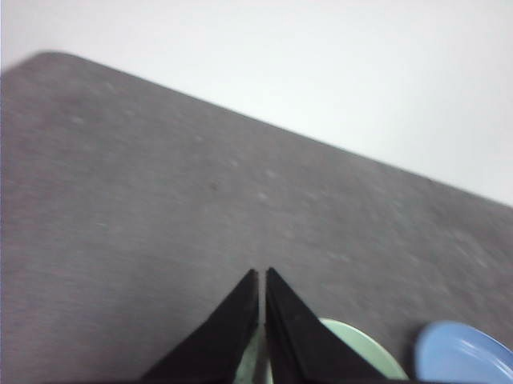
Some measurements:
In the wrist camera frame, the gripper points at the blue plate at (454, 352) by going down.
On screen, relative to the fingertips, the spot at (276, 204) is higher.
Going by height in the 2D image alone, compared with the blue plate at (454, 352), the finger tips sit higher.
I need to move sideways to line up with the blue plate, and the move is 23.2 centimeters right.
